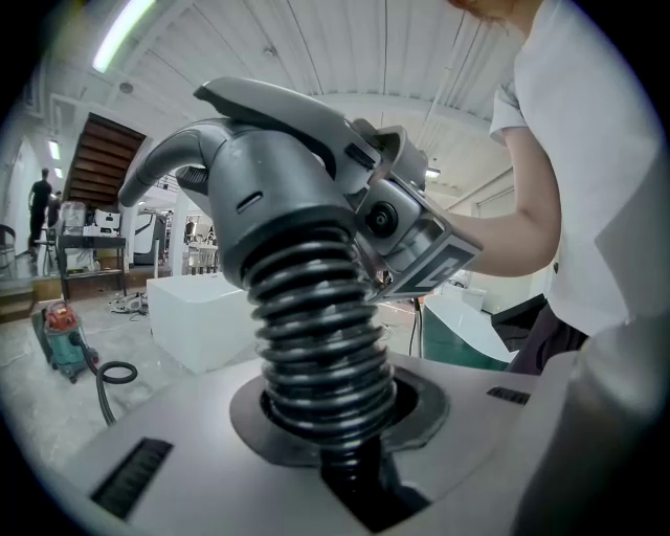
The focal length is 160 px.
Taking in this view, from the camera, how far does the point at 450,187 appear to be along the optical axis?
9.261 feet

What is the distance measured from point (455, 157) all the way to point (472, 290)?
223.1 centimetres

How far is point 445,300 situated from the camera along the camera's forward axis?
1.718 metres

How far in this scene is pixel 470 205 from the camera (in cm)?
269.3

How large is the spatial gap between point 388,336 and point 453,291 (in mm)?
1514

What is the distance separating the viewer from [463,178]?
236.3cm

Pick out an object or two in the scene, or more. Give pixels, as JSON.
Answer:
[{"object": "ribbed hose", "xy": [314, 336]}, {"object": "grey handle", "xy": [284, 178]}]

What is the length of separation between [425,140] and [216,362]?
3.568 meters

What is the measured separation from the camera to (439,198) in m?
3.319

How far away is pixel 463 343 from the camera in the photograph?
35.44 inches

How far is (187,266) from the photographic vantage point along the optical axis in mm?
2793

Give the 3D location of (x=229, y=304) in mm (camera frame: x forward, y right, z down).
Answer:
(1057, -784, 253)

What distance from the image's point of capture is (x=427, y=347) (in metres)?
1.413

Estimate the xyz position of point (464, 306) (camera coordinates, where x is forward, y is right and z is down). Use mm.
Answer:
(1653, 1644, 452)

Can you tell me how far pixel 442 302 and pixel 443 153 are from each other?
7.682 feet
